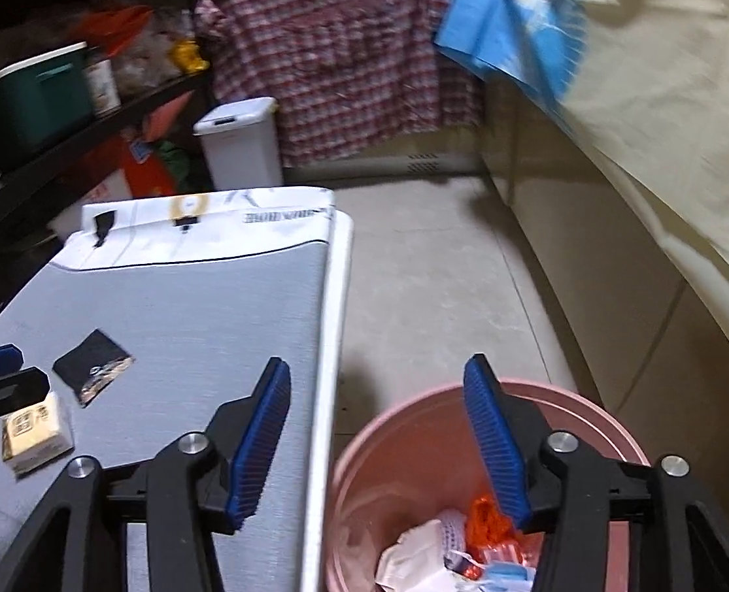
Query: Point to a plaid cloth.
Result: (344, 57)
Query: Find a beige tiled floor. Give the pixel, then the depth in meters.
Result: (442, 259), 0.94 m
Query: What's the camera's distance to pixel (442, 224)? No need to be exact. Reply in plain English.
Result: Looks like 1.06 m.
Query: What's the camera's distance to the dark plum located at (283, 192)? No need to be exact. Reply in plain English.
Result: This image doesn't seem to have a dark plum in it.
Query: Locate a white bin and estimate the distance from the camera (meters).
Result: (242, 142), 0.96 m
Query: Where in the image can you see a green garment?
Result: I can't find the green garment in this picture.
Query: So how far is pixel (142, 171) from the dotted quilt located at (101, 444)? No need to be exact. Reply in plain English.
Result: I don't see a dotted quilt.
